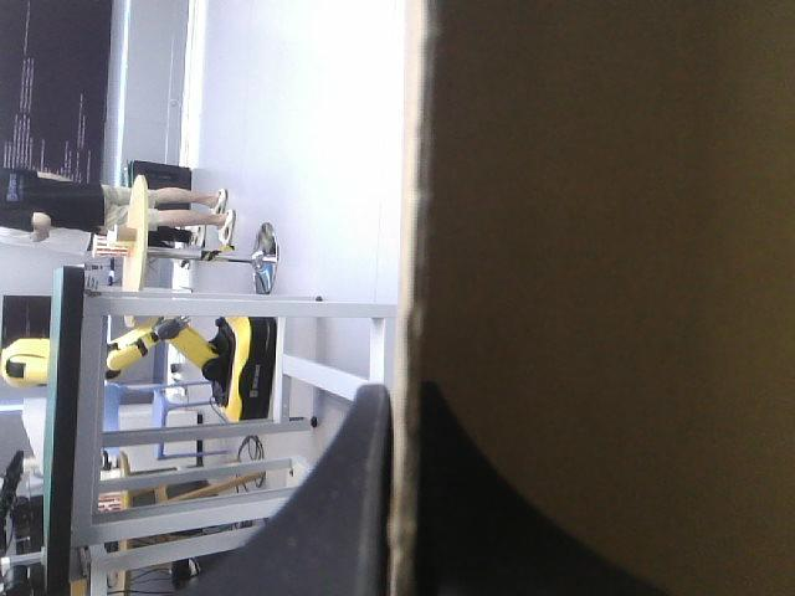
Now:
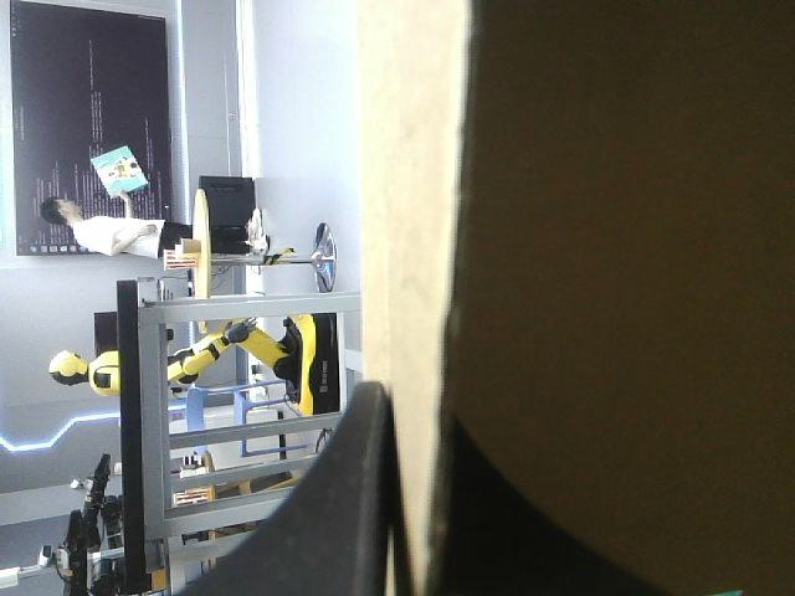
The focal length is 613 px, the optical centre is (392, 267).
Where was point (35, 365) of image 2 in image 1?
out of view
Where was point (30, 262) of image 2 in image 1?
out of view
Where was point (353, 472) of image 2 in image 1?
on the gripper
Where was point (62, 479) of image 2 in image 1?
out of view
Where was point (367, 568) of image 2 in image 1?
on the gripper
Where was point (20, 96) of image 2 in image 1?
out of view
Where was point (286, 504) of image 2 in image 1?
on the gripper
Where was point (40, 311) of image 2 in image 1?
out of view
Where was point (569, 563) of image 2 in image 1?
on the gripper
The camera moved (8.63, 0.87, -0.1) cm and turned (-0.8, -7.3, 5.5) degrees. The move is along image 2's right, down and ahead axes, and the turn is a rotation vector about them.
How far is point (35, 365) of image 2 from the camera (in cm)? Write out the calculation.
In image 1: out of view, so can't triangulate
Depth ≈ 380.0 cm
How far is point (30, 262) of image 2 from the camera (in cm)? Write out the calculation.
In image 1: out of view, so can't triangulate
Depth ≈ 377.8 cm
